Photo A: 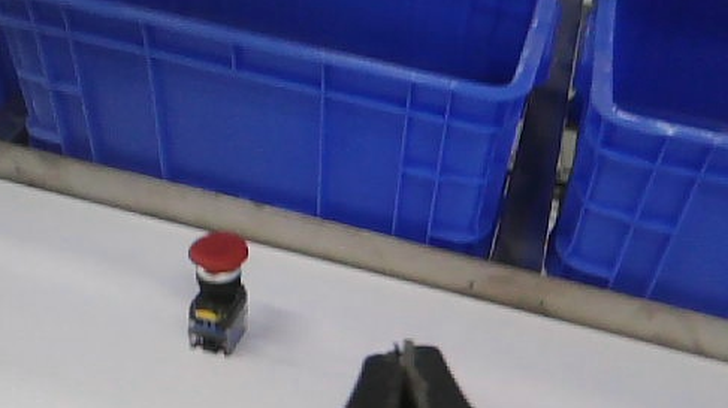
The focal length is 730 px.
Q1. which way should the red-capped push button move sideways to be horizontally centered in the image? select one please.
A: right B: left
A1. A: right

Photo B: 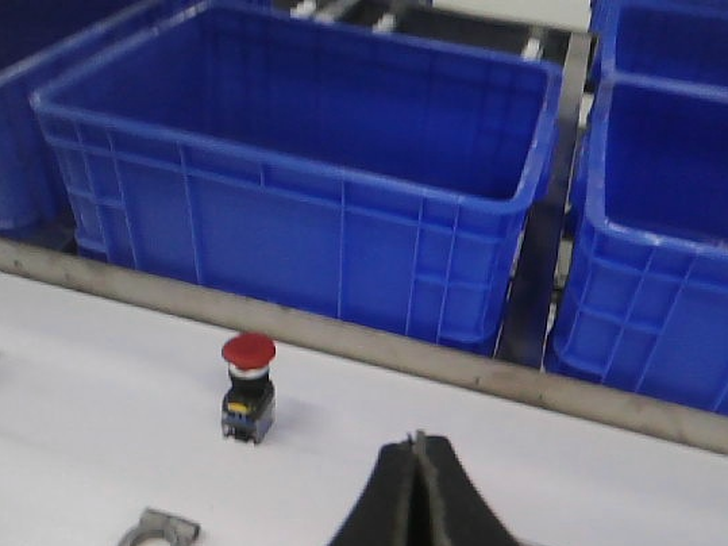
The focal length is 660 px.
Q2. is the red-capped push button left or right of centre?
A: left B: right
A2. A: left

